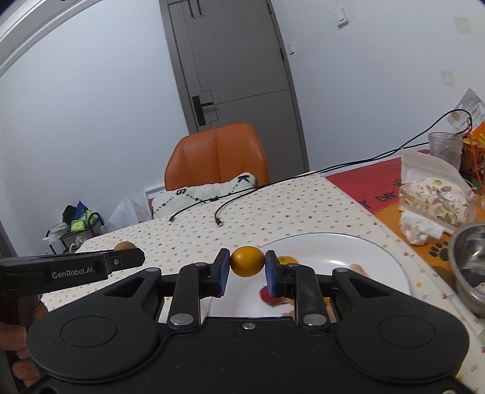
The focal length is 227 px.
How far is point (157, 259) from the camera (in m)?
0.397
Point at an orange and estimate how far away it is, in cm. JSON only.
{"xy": [247, 261], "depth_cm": 12.7}
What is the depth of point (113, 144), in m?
1.567
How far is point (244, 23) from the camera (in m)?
1.415
